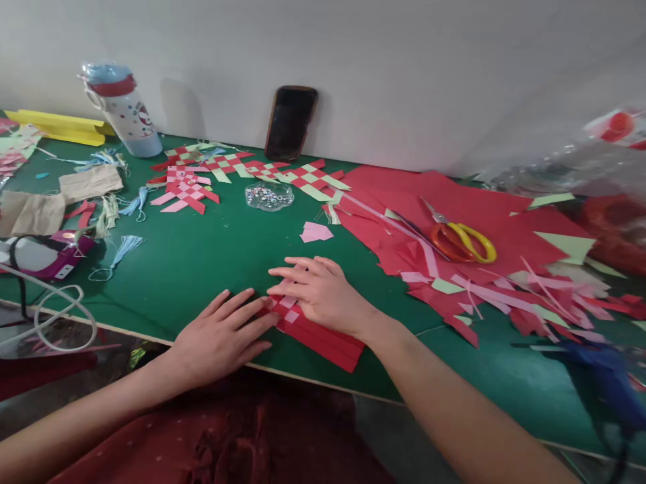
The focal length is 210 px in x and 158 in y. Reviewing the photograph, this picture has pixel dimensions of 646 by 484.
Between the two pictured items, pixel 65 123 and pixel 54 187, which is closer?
pixel 54 187

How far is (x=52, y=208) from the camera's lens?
24.5cm

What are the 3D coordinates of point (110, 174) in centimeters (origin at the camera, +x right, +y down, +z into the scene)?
(-44.3, -19.7, 32.8)

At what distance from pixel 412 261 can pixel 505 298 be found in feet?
0.479

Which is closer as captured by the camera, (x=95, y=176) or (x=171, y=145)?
(x=95, y=176)

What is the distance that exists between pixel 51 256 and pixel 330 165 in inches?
22.95

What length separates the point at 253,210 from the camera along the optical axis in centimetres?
39.3

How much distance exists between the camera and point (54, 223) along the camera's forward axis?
239mm

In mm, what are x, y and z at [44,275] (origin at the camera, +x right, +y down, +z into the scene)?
(-389, 67, 188)

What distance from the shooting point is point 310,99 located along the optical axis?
40.6 centimetres

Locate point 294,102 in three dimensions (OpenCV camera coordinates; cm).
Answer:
(-5.3, -34.8, 40.2)

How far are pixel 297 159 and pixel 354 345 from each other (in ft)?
1.599

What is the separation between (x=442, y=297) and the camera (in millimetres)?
412

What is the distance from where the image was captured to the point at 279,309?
308 mm

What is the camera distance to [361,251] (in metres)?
0.415

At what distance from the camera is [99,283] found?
0.759ft

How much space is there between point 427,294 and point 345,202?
0.817ft

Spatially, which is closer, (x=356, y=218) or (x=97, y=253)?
(x=97, y=253)

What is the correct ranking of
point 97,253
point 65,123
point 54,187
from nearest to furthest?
1. point 97,253
2. point 54,187
3. point 65,123

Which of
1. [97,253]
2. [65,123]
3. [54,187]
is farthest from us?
[65,123]

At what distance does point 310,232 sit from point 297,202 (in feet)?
0.305

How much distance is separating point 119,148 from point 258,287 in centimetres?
55.9

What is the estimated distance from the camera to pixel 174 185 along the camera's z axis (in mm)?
364
